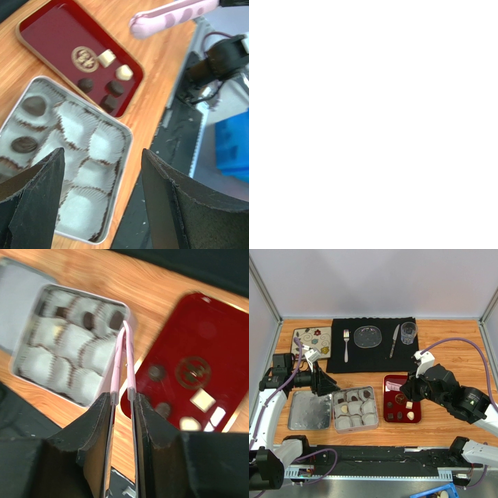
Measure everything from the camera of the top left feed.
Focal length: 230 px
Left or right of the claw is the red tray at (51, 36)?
Left.

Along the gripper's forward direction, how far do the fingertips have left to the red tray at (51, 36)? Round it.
31 centimetres.

